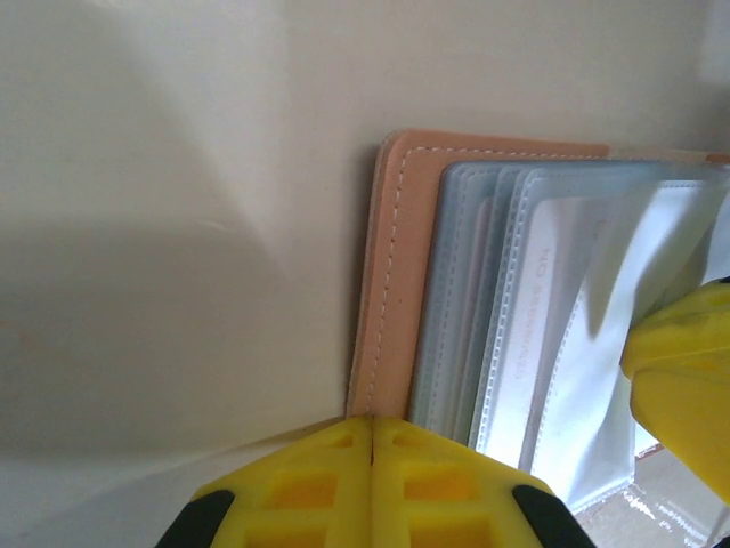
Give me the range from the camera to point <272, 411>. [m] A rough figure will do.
0.08 m
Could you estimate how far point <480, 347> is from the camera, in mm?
86 mm
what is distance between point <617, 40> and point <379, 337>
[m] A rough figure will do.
0.08 m
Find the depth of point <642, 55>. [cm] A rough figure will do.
10 cm
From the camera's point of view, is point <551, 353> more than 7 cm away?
yep
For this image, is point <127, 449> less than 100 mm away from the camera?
yep
